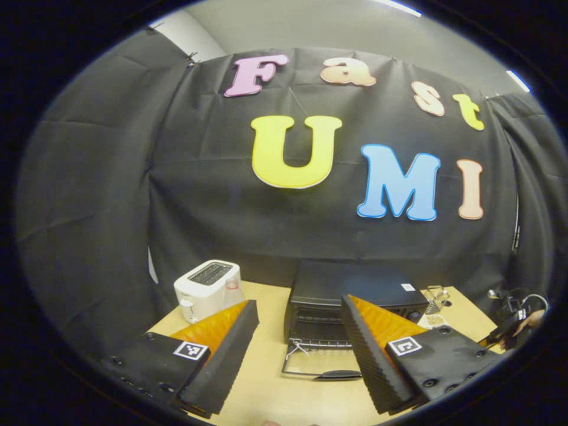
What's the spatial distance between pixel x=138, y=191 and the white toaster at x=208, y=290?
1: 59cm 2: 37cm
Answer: 1
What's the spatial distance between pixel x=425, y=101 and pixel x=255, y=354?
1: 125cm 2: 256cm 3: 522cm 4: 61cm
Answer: 1
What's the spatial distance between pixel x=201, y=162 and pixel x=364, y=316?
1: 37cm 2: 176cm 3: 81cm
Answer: 3
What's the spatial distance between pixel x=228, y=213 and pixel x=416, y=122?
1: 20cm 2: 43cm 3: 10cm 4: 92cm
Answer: 4
